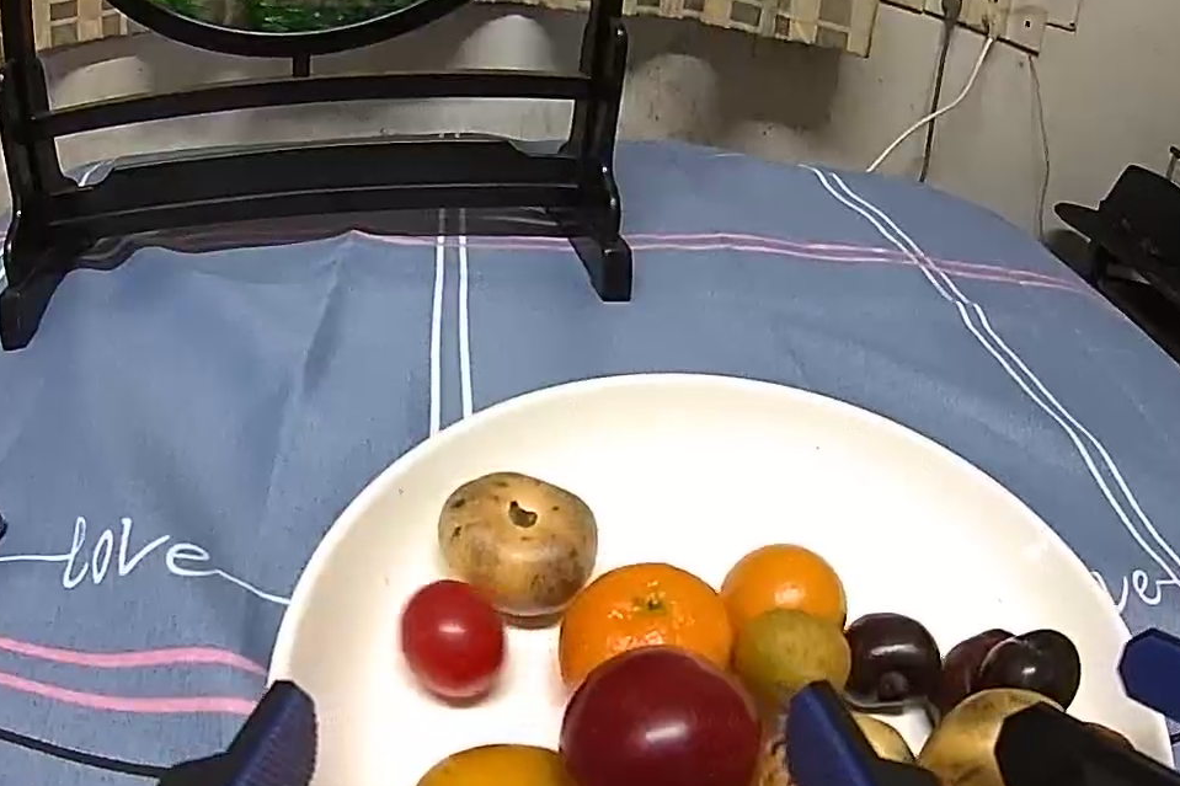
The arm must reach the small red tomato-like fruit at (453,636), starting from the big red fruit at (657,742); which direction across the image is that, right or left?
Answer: left
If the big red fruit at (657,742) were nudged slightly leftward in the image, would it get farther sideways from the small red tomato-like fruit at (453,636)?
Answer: no
